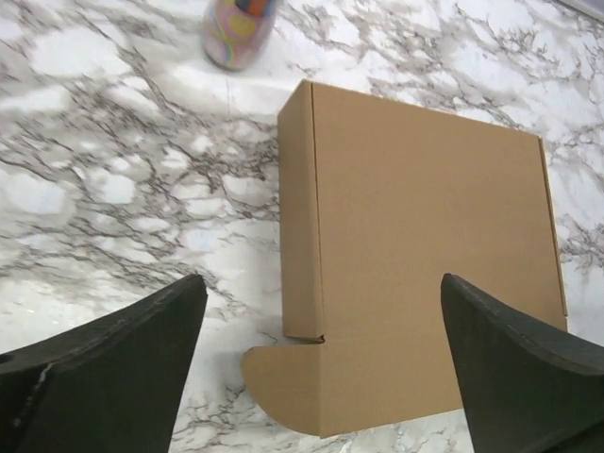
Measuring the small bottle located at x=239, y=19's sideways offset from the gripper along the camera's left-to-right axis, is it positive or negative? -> negative
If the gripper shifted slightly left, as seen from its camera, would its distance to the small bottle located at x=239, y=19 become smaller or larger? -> smaller
